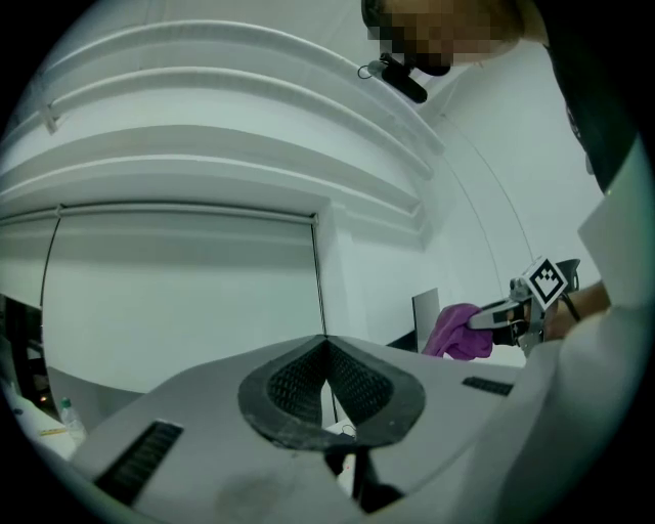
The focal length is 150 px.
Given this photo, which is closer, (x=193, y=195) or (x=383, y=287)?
(x=193, y=195)

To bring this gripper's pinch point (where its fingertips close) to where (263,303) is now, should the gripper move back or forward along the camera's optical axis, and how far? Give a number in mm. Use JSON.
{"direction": "forward", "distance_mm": 586}

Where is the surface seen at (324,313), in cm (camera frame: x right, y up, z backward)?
(-0.8, -29.4, -84.0)

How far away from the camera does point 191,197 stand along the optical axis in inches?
22.99

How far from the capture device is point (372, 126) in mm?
616

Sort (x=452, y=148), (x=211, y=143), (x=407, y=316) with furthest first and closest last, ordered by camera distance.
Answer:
(x=452, y=148), (x=407, y=316), (x=211, y=143)

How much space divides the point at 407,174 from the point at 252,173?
1539 mm

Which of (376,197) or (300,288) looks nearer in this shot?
(300,288)

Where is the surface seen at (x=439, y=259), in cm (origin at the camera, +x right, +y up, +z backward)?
(101.0, 1.8, -120.0)

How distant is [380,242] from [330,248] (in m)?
0.362

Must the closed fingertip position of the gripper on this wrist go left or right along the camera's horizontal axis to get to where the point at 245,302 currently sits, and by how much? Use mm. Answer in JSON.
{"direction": "left", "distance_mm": 384}

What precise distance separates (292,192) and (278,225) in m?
0.208

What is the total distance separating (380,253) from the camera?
3.066 feet

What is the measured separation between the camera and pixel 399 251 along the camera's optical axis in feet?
3.510

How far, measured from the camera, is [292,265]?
32.62 inches

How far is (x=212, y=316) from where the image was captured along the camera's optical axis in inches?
22.21

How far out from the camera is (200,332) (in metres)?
0.518

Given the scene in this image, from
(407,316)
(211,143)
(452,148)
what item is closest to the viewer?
(211,143)

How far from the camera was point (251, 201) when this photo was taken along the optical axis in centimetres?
73.1

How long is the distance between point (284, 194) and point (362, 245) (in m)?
0.511

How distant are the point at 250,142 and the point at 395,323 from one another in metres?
1.252

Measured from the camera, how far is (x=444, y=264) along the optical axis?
1164 millimetres

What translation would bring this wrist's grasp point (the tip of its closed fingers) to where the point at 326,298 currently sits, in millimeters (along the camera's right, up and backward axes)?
(-5, -151, -728)

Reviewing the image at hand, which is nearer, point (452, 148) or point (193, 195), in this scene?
point (193, 195)

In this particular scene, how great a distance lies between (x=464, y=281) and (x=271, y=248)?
1474 millimetres

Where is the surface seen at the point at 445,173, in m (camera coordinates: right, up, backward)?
(1.131, 0.837, -1.130)

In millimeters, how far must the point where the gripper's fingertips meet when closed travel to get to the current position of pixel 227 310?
689
